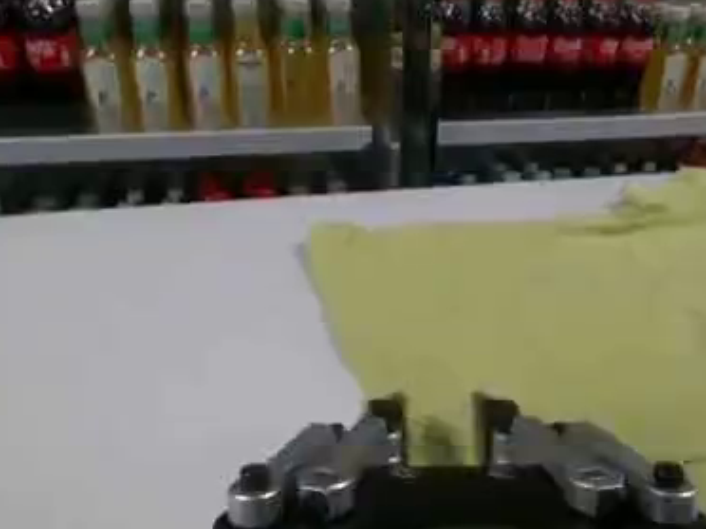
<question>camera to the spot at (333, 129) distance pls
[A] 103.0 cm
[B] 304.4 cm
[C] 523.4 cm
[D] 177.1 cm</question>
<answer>[A]</answer>
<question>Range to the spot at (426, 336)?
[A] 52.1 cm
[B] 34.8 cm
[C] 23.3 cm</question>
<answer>[B]</answer>
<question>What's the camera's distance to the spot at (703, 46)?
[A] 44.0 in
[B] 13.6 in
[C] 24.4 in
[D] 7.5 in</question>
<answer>[A]</answer>
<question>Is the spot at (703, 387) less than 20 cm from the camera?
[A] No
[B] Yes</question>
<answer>[A]</answer>
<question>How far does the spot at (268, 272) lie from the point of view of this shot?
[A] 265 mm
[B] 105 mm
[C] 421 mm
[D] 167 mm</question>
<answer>[C]</answer>
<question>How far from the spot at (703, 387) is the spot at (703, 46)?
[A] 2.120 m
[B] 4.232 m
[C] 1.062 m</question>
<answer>[C]</answer>
